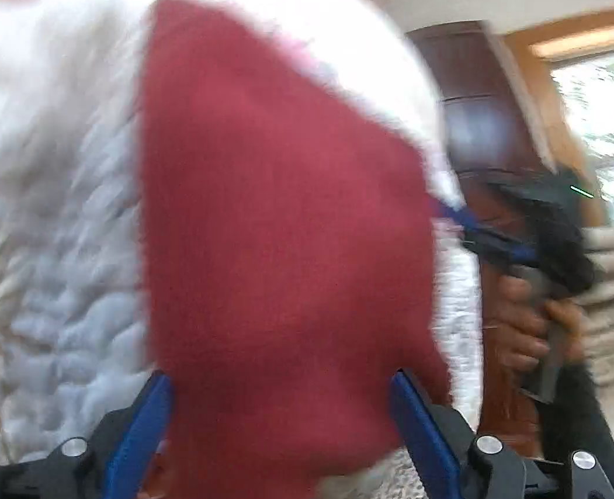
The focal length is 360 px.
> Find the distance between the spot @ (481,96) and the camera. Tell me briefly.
The depth at the spot @ (481,96) is 123.6 cm.
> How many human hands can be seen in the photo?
One hand
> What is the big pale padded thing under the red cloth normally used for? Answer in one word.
Sleeping
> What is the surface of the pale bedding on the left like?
Bumpy and quilted
